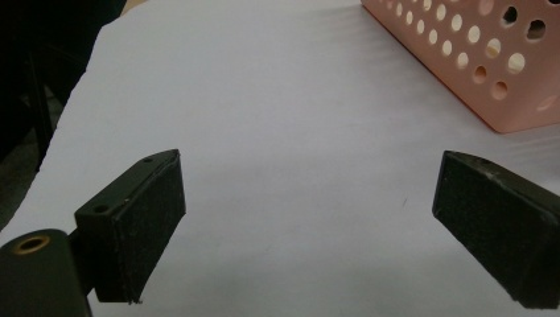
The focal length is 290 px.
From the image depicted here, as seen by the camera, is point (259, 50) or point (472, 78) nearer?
point (472, 78)

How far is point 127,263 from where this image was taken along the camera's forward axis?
6.3 centimetres

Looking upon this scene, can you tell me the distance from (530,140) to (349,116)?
0.105m

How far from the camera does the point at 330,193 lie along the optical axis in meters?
0.150

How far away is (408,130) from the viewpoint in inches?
6.97

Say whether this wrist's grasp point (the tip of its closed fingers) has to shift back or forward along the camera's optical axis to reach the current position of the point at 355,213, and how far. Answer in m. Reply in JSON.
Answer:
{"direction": "forward", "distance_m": 0.028}

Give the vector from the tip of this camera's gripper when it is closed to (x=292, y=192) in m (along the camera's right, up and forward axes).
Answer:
(-0.003, -0.010, 0.037)

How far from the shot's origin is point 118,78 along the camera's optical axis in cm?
22.1

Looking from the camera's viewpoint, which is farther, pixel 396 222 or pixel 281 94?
pixel 281 94

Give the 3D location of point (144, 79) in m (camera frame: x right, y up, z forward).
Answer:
(-0.104, 0.060, 0.218)

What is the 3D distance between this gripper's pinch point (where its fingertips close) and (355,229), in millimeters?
43

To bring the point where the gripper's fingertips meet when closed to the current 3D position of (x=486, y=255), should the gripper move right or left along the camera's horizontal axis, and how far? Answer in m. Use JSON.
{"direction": "right", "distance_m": 0.047}

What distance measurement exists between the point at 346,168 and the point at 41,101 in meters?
1.270

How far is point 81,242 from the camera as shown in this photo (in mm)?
61

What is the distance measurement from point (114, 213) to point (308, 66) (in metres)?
0.196

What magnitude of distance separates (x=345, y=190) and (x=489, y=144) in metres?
0.094

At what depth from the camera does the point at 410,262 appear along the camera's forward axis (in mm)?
124

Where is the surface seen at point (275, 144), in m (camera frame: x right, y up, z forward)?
(-0.003, 0.009, 0.174)

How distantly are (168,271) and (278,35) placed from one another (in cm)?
21.8

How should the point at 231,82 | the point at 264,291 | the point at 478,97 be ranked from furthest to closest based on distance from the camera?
the point at 231,82, the point at 478,97, the point at 264,291

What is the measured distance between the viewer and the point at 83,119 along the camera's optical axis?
19.1cm

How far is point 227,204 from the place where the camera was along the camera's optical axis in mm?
147

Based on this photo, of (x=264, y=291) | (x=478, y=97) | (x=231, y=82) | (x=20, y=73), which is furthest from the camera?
(x=20, y=73)

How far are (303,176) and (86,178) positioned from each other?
0.395ft

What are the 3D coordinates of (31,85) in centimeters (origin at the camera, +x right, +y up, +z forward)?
(-88.1, 26.0, 100.5)

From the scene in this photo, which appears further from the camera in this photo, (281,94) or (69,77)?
(69,77)

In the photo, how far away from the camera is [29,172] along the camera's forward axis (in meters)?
1.078
